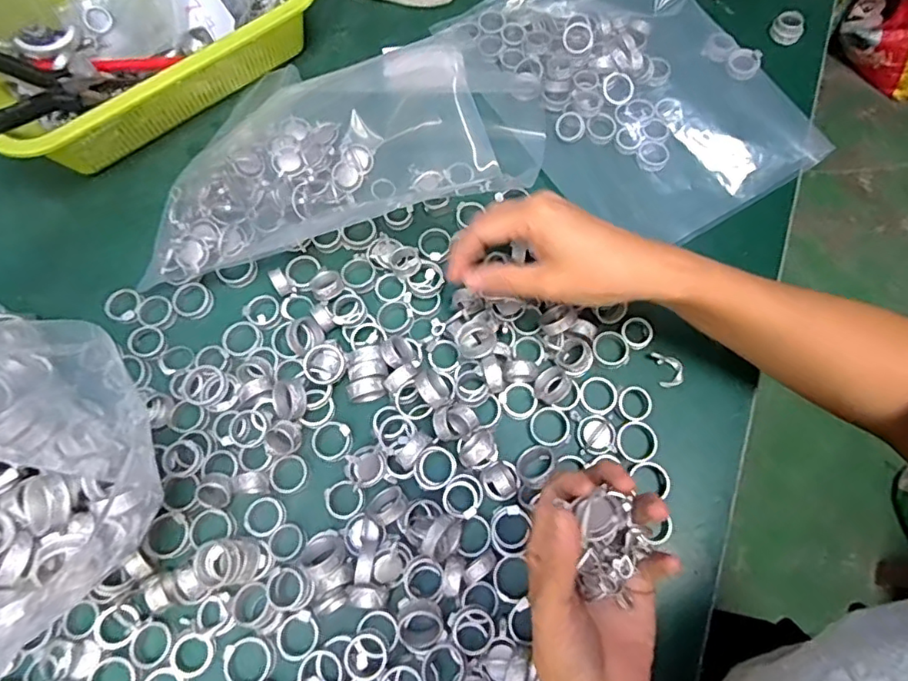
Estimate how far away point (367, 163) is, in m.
0.459
